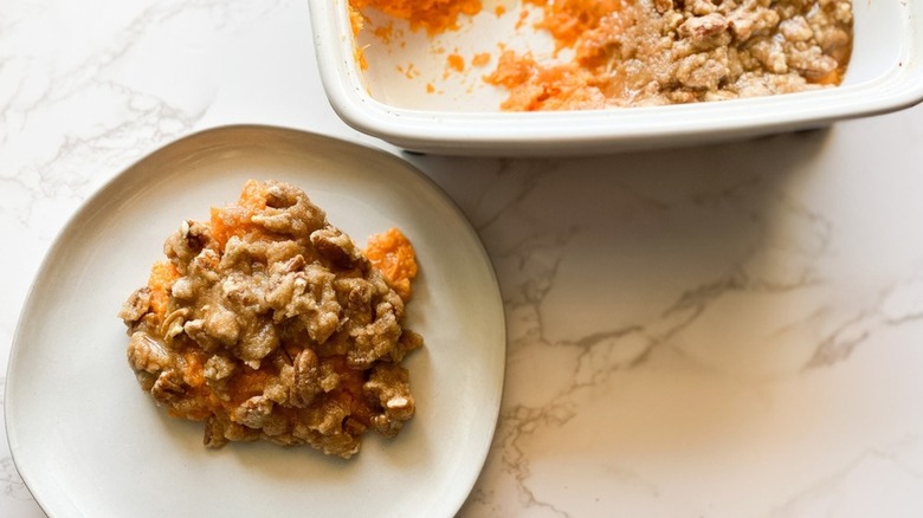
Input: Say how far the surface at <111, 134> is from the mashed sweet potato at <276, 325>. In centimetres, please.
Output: Somewhere around 12.8 centimetres.
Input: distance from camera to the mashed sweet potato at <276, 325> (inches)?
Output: 21.1 inches.
